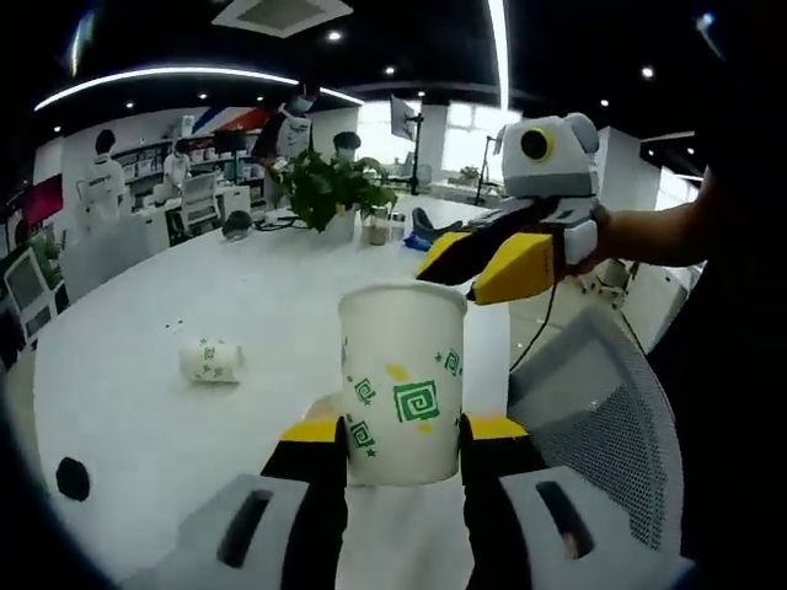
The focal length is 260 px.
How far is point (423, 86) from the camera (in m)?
3.798
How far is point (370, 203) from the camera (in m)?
0.770
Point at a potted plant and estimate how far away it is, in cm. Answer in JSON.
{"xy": [326, 184], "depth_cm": 67.2}
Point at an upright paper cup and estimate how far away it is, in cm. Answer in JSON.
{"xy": [402, 381], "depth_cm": 9.1}
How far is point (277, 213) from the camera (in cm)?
115.3
